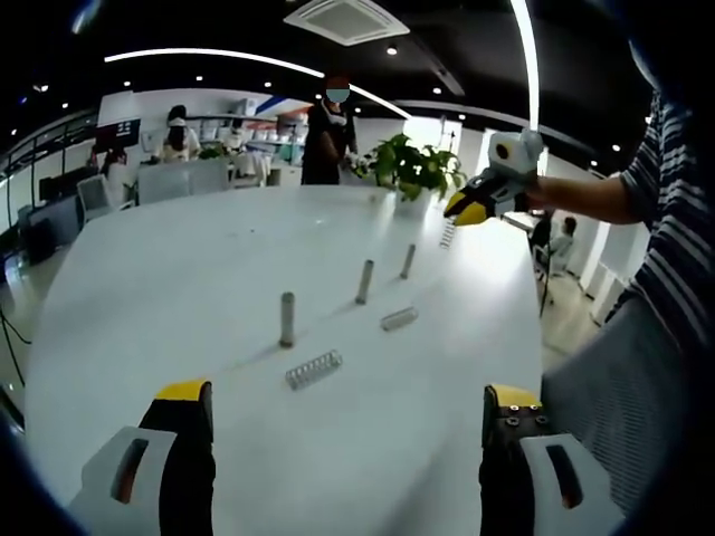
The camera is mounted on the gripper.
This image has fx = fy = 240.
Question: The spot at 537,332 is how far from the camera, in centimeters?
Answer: Around 30.2 cm

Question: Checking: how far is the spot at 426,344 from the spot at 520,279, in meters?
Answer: Around 0.429 m

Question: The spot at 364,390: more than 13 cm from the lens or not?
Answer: Yes

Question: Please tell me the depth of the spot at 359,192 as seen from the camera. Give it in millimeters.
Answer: Around 1244 mm

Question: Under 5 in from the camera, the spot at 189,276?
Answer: No

